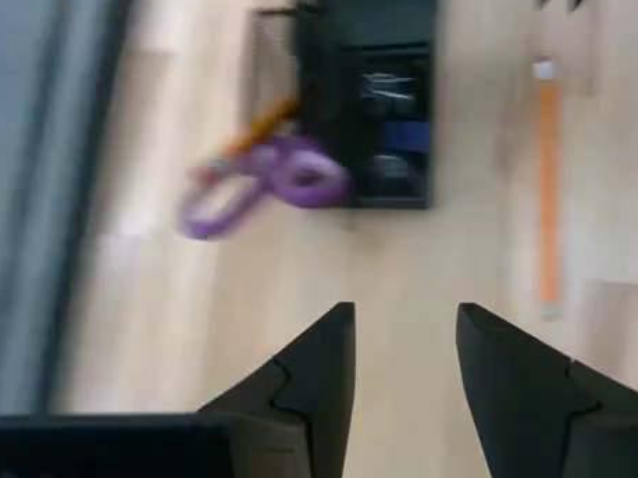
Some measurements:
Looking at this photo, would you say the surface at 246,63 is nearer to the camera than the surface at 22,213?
yes

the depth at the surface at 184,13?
Its depth is about 455 millimetres.

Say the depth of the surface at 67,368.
Estimated at 441 millimetres.

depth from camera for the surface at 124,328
About 426 millimetres from the camera.

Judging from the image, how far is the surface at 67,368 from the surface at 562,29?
About 518 millimetres.

